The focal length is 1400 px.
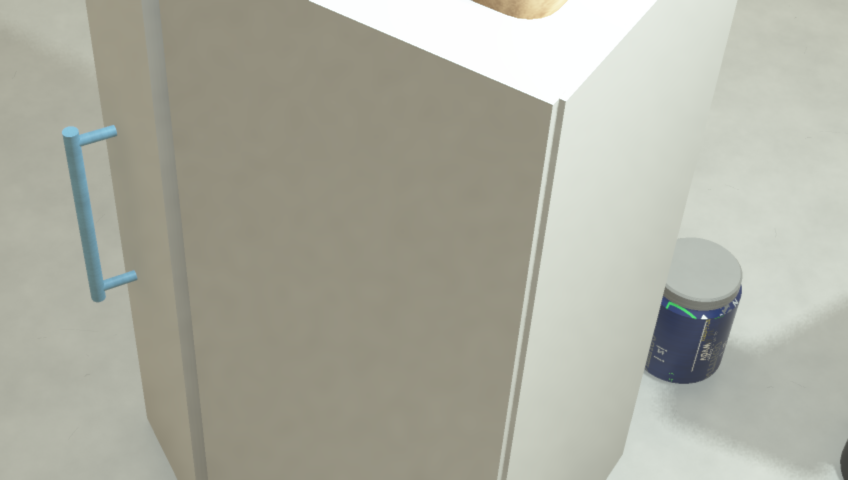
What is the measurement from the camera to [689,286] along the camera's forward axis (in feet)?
3.960

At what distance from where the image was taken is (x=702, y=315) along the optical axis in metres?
1.208

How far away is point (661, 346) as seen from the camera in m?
1.247

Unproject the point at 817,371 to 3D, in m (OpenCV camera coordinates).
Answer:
(0.364, 0.122, 1.298)

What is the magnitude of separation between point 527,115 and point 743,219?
81.4 centimetres

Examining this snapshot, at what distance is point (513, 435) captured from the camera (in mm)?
848

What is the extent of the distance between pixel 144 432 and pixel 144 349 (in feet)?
0.401

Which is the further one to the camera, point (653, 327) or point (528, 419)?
point (653, 327)

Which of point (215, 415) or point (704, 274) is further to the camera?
point (704, 274)

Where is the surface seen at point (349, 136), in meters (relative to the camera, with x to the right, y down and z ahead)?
(-0.040, -0.056, 0.754)

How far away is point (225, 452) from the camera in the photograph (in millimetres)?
1053

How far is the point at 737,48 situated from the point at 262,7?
3.349 ft

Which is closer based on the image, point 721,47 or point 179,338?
point 721,47

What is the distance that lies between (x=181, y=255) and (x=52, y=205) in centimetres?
52.5

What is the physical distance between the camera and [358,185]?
0.775 m

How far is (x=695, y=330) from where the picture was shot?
121.9 cm

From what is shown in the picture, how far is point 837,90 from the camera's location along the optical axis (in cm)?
159.4

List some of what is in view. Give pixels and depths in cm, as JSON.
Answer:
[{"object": "jar", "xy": [695, 312], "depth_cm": 120.8}]
